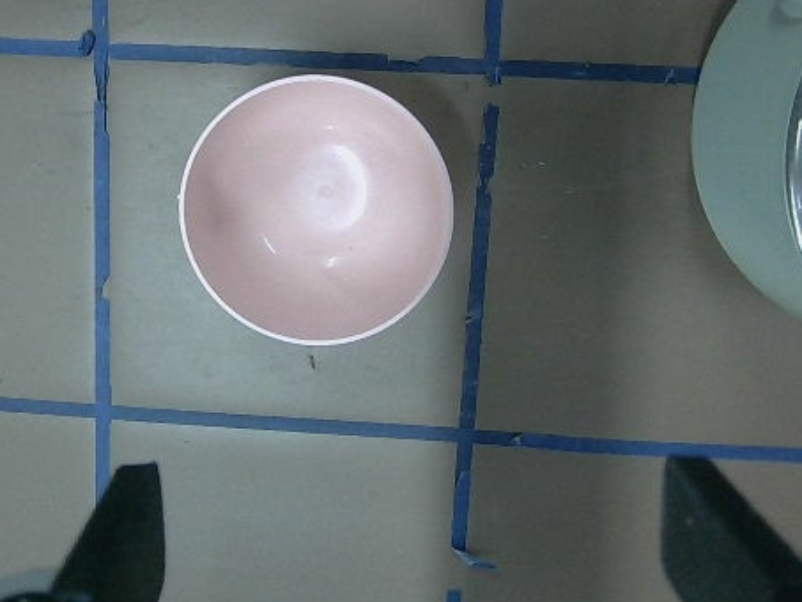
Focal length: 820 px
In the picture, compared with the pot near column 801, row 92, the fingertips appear lower.
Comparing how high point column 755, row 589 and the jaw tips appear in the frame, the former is lower.
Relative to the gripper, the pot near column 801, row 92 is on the right.
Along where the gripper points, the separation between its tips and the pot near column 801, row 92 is 215 millimetres.
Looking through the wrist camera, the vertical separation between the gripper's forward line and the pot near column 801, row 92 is 78 millimetres up.
